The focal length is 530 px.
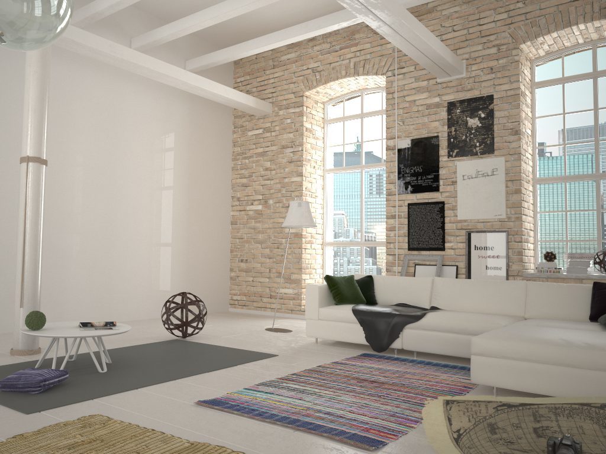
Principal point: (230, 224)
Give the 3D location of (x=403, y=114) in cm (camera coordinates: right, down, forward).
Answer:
(252, -159, 764)

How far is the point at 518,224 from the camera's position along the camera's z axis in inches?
259

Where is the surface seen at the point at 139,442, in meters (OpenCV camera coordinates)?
(-0.46, 1.12, 2.71)

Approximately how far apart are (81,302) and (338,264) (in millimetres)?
4264

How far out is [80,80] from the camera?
7.32m

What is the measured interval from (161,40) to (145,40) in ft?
0.95

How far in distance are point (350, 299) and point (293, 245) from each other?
2792 mm

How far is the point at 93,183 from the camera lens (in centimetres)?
744

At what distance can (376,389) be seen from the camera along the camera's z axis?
3.92 m

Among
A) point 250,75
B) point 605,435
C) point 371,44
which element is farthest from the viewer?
point 250,75

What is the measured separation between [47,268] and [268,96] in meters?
4.82

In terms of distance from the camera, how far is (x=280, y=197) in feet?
29.5

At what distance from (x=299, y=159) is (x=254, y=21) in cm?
234

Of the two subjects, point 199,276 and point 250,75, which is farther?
point 250,75

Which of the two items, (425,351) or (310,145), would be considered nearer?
(425,351)

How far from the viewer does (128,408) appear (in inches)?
131

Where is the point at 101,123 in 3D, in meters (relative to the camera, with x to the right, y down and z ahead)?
(-1.85, -1.44, 7.57)

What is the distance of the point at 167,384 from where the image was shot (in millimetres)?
3977

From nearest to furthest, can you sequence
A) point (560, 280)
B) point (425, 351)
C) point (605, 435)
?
point (605, 435) → point (425, 351) → point (560, 280)

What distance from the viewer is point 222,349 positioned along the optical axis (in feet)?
18.1

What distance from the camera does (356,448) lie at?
2.70 meters

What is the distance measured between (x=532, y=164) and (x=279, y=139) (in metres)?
3.84

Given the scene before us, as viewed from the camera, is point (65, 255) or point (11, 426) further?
point (65, 255)
